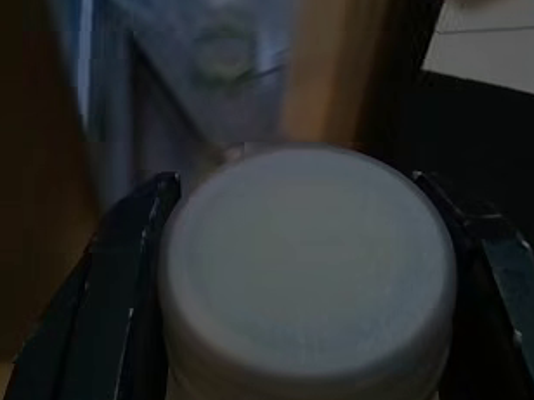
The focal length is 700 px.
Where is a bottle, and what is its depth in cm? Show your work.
Location: (307, 265)
Opposite edges: (165, 337), (449, 337)
Span in the image = 449 - 165 = 284 px
True span ≈ 3.1 cm
Depth = focal length × true span / span in the image = 700 × 3.1 / 284 = 7.6 cm
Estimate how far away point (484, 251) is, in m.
0.08
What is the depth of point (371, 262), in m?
0.08
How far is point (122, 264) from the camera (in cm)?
8.0
